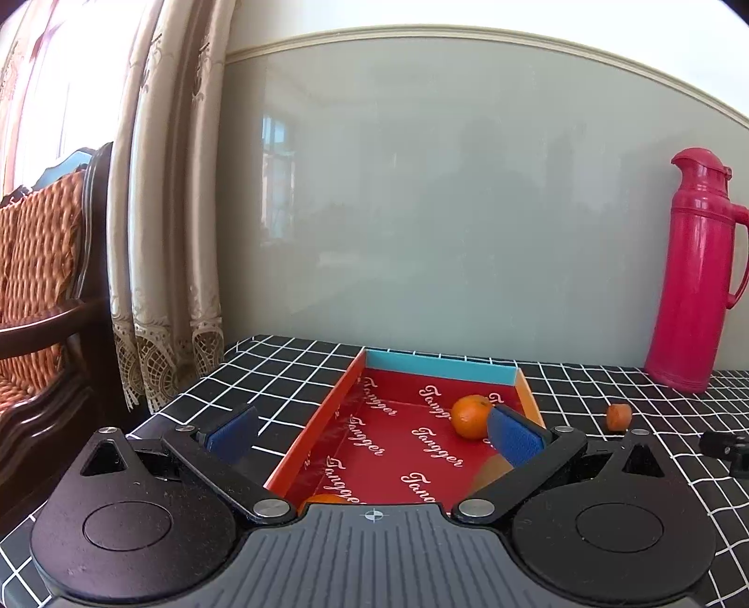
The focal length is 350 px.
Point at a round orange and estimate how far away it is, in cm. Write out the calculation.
Pixel: (472, 416)
Edge pixels: (465, 439), (474, 394)
Span in pixels = √((474 − 465)² + (439 − 394)²) = 46 px
True span ≈ 4.3 cm
Depth = focal length × true span / span in pixels = 350 × 4.3 / 46 = 32.7 cm
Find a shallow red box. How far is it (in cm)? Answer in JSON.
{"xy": [407, 449], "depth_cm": 29.7}
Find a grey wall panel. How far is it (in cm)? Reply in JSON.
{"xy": [445, 211], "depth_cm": 51.7}
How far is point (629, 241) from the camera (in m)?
0.46
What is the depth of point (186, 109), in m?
0.46
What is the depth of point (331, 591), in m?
0.04
